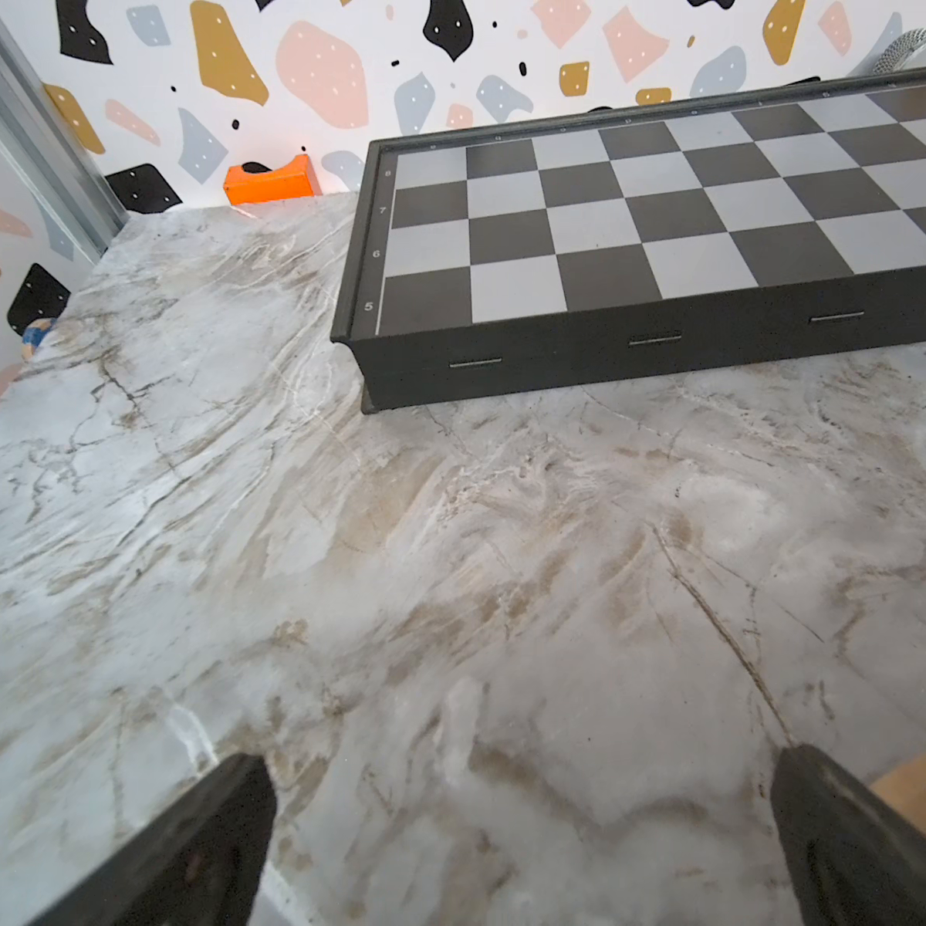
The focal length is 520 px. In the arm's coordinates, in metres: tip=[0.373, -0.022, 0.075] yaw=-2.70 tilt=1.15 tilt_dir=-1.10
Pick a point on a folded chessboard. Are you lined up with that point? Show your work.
Folded chessboard: pixel (754, 217)
Spot straight below the gripper: (542, 826)
Error right in the image: about 0.106 m
Error up in the image: about 0.217 m
Image right, in the arm's axes = (cos(yaw), sin(yaw)) = (cos(-2.70), sin(-2.70)) = (-0.904, -0.427)
Image up, in the arm's axes = (-sin(yaw), cos(yaw)) = (0.427, -0.904)
Move = error right * image right + error up * image up = 0.106 * (-0.904, -0.427) + 0.217 * (0.427, -0.904) = (-0.003, -0.241) m
Target = tip + move = (0.373, -0.022) + (-0.003, -0.241) = (0.370, -0.263) m
Distance to move = sqrt((-0.003)^2 + (-0.241)^2) = 0.241 m
Lined up (within 0.02 m)? 0.241 >= 0.02, so no
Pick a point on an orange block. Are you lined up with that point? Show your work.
Orange block: pixel (271, 177)
Spot straight below the gripper: (542, 826)
Error right in the image: about -0.181 m
Error up in the image: about 0.365 m
Image right, in the arm's axes = (cos(yaw), sin(yaw)) = (cos(-2.70), sin(-2.70)) = (-0.904, -0.427)
Image up, in the arm's axes = (-sin(yaw), cos(yaw)) = (0.427, -0.904)
Move = error right * image right + error up * image up = -0.181 * (-0.904, -0.427) + 0.365 * (0.427, -0.904) = (0.319, -0.253) m
Target = tip + move = (0.373, -0.022) + (0.319, -0.253) = (0.692, -0.275) m
Distance to move = sqrt(0.319^2 + (-0.253)^2) = 0.407 m
Lined up (within 0.02 m)? 0.407 >= 0.02, so no
